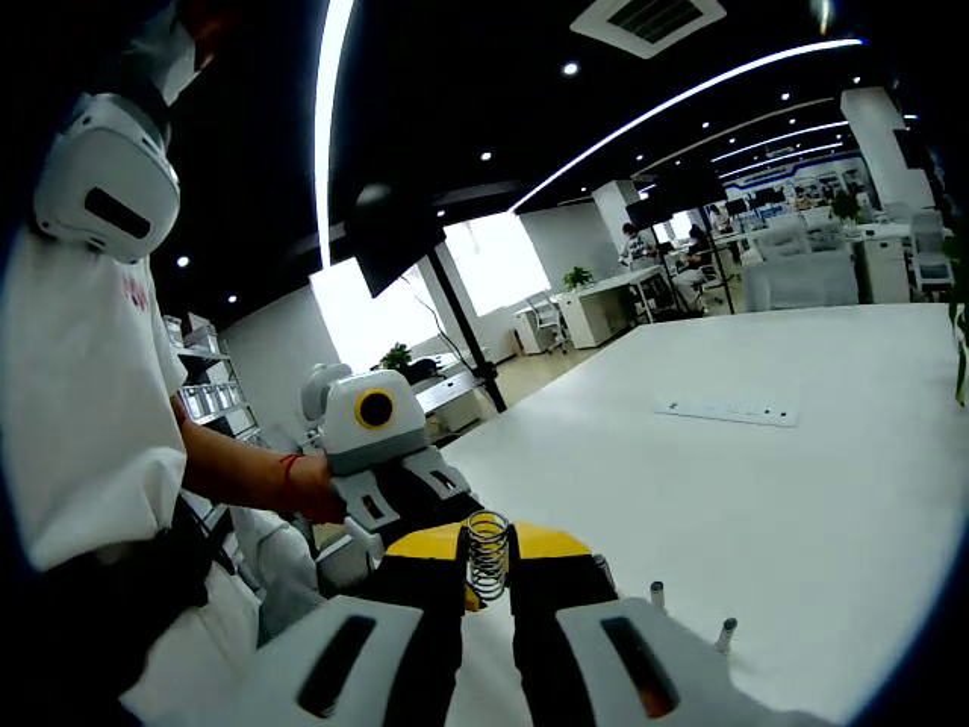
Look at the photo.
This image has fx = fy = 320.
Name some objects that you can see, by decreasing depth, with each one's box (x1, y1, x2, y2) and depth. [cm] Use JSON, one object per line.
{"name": "white office chair", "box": [527, 294, 569, 354], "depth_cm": 481.8}
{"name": "green potted plant", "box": [563, 267, 594, 292], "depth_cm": 442.5}
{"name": "white desk", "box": [557, 265, 662, 348], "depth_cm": 395.5}
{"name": "green potted plant", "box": [380, 342, 412, 373], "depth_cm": 314.6}
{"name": "black monitor", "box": [627, 194, 675, 230], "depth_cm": 288.5}
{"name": "black monitor", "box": [651, 162, 725, 212], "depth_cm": 205.3}
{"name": "black monitor", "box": [332, 183, 445, 297], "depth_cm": 93.4}
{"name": "white power strip", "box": [654, 398, 799, 427], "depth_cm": 40.0}
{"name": "small metal cylinder", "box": [650, 582, 668, 613], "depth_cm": 18.9}

